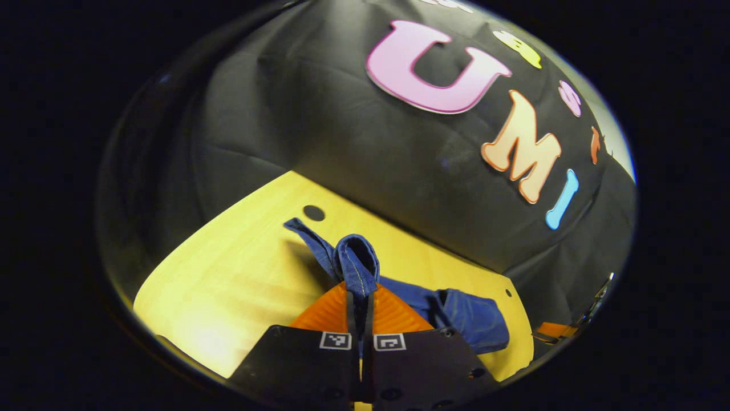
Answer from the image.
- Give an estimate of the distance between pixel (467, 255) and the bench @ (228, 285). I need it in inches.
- 26.5 in.
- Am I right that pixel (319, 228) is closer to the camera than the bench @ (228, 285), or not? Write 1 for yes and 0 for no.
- 0
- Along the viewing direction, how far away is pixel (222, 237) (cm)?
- 23.4 cm.
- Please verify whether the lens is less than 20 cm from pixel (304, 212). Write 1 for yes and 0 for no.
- 0
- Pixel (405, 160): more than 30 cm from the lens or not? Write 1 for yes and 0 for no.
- 1
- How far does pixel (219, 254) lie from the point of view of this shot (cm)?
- 20.9 cm.
